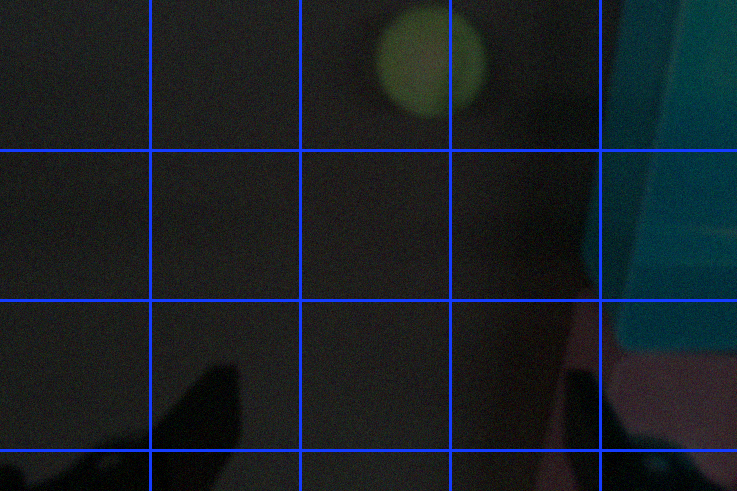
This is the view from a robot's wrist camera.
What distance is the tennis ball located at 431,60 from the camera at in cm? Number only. 31.8
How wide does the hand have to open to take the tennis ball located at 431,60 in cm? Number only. 6.9
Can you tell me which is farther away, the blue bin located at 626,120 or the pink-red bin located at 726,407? pink-red bin
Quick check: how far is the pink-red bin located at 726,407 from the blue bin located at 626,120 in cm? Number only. 31.9
